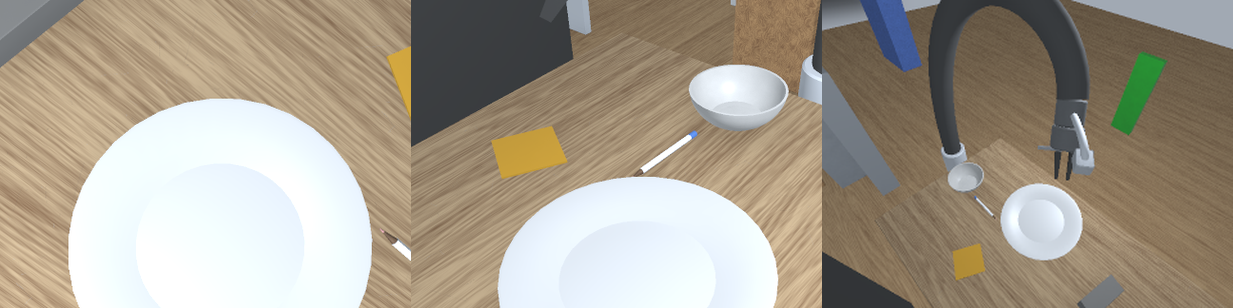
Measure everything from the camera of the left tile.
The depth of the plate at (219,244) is 39.2cm.
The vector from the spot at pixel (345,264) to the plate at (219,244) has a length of 11.0cm.
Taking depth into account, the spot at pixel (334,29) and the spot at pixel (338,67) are 3.2cm apart.
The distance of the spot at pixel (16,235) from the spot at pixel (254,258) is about 20.6cm.
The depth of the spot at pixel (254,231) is 39.4cm.
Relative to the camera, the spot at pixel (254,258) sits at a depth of 39.5cm.
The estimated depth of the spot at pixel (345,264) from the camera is 39.0cm.
